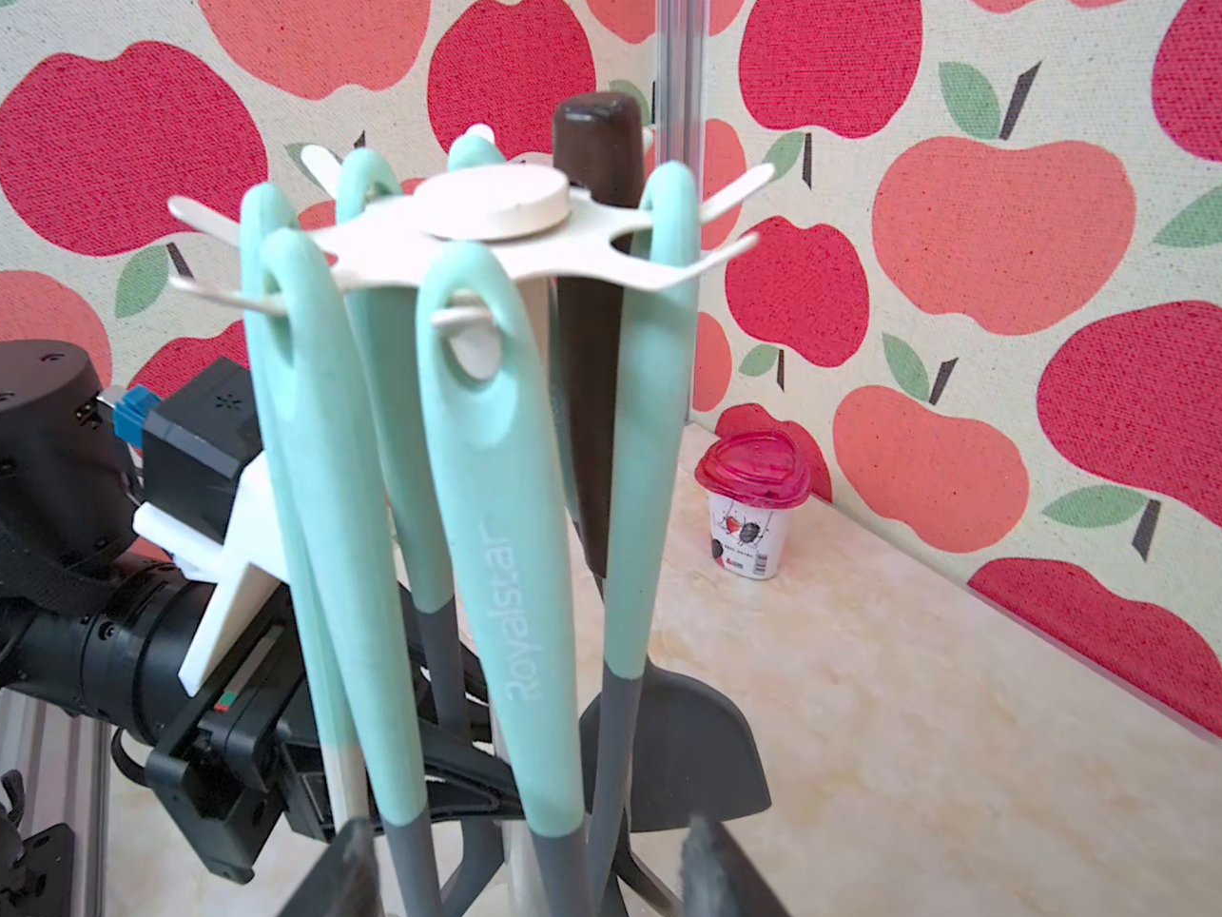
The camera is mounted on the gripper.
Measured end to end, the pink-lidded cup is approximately 12.5 centimetres.
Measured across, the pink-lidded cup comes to 8.5 centimetres.
